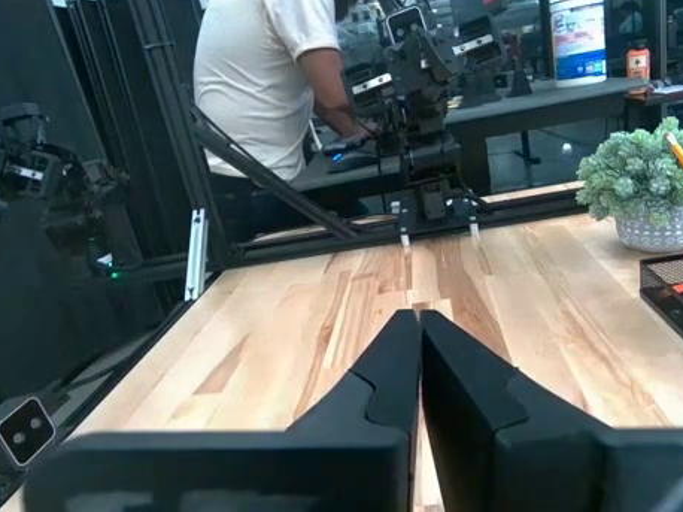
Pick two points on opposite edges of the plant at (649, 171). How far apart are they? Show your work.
True size ≈ 10.0 cm
Opposite edges: (621, 133), (676, 207)
Size in pixels = sqrt((676 - 621)^2 + (207 - 133)^2) = 92 px
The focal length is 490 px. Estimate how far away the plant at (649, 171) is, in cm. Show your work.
Depth = focal length * true size / size in pixels = 490 * 10.0 / 92 = 53.3 cm
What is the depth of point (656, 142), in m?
0.501
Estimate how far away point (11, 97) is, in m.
2.019
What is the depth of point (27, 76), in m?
2.095
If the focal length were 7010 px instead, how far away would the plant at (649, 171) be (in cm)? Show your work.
Depth = focal length * true size / size in pixels = 7010 * 10.0 / 92 = 762.0 cm
